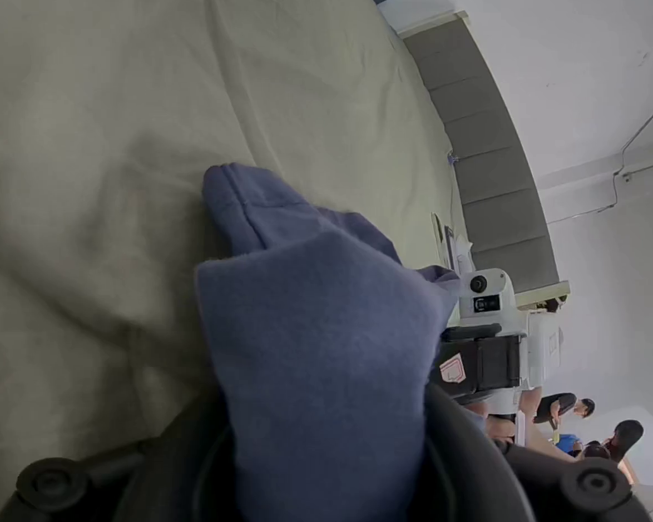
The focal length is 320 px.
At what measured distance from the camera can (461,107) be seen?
100.4 centimetres

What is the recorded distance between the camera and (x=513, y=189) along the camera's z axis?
93.0cm

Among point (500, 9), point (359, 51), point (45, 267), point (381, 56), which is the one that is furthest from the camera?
point (500, 9)

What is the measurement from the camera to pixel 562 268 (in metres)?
3.315

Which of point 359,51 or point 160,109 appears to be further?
point 359,51

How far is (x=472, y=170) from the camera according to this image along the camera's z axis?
0.989m

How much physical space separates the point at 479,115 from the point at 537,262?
0.556 meters

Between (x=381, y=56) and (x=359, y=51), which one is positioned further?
(x=381, y=56)

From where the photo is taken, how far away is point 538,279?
88.8cm

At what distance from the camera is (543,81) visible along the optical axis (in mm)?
1551

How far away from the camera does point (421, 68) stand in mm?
1066

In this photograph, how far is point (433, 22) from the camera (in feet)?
3.464

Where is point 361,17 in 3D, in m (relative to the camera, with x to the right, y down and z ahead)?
(0.067, -0.449, 0.466)

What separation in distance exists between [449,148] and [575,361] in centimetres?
387.9

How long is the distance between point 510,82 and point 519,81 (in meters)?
0.073

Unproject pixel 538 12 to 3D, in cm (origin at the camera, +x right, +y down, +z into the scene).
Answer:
(106.2, -118.4, 98.4)

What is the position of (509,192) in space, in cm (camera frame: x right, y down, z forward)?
(62.0, -21.7, 93.5)

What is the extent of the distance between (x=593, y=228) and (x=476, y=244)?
3678 millimetres

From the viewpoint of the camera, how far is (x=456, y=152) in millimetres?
1012

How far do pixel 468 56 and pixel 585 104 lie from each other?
1.820m

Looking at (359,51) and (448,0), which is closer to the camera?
(359,51)

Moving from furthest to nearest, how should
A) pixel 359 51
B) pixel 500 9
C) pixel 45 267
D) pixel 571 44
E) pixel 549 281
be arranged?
1. pixel 571 44
2. pixel 500 9
3. pixel 549 281
4. pixel 359 51
5. pixel 45 267

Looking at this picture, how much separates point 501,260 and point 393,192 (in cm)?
76.5
